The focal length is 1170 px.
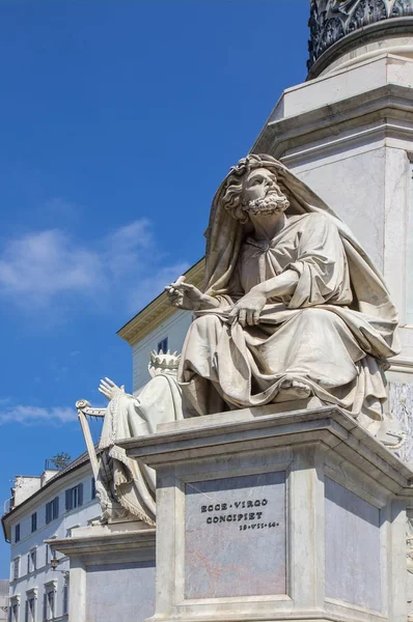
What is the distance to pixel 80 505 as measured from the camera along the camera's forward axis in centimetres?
6556

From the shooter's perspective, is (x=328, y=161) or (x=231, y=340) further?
(x=328, y=161)

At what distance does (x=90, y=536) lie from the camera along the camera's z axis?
11414mm

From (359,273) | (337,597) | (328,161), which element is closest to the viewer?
(337,597)

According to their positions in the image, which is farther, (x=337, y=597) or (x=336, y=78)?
(x=336, y=78)

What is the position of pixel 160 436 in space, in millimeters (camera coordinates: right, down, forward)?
(-345, 941, 8703)

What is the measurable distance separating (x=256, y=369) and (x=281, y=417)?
688 mm

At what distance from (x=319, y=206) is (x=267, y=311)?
51.1 inches

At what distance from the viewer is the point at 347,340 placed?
895cm

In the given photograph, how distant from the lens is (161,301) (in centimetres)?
6031

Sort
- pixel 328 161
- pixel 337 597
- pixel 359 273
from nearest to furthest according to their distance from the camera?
pixel 337 597
pixel 359 273
pixel 328 161

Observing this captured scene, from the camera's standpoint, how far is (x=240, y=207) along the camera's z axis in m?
9.84

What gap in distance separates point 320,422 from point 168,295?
212 cm

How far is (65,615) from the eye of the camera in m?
65.8

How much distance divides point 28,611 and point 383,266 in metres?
72.5

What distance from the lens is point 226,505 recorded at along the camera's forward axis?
27.6 feet

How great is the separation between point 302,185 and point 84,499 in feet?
186

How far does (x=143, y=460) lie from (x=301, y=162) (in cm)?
393

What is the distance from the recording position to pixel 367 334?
9.02 meters

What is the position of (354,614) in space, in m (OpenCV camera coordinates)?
(1.05, 2.15, 8.25)

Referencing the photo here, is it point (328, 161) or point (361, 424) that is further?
point (328, 161)

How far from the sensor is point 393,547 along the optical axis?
9.19 m

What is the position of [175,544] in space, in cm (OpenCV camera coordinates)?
(-22, 172, 855)
